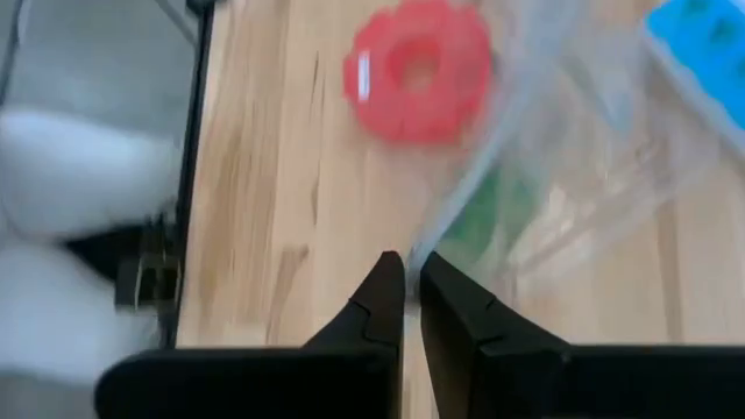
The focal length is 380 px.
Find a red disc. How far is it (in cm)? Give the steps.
Pixel: (427, 36)
Edge pixels: (343, 71), (492, 71)
Size in pixels = 492 - 343 = 149 px
Real size ≈ 12.2 cm
Distance = focal length × real size / size in pixels = 380 × 12.2 / 149 = 31.1 cm
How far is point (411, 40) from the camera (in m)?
0.311
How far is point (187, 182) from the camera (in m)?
0.396
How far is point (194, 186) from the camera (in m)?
0.392
